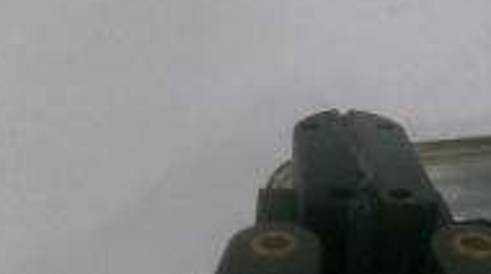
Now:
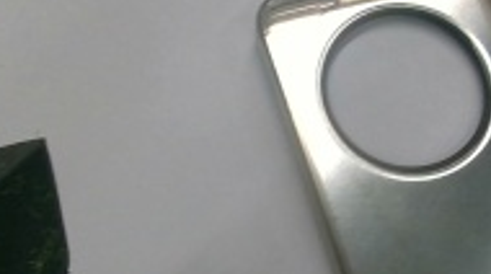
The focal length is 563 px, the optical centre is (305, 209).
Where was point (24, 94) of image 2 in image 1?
out of view
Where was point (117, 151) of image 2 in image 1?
[124, 239]
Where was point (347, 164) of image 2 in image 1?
hidden
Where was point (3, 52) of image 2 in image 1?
out of view
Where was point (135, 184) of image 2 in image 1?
out of view
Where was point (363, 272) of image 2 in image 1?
out of view
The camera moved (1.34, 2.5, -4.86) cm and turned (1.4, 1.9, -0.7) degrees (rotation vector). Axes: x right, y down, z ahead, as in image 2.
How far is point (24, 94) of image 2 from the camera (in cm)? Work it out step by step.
Same point in image 1: out of view, so can't triangulate
Depth ≈ 16.1 cm
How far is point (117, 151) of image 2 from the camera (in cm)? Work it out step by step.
Same point in image 1: (124, 239)
Lens distortion: small
Without the rotation = (124, 239) rotated by (-1.4, -1.9, 0.7) degrees = (102, 251)
Parallax in y = 251 - 151 = 100 px
Pixels from centre = 251 - 209 = 42 px
Depth = (focal length · move down - pixels from centre · move ahead) / parallax = (563 · 2.5 - 42 · (-4.86)) / 100 = (1407.5 - (-204.12)) / 100 = 1611.62 / 100 = 16.1 cm
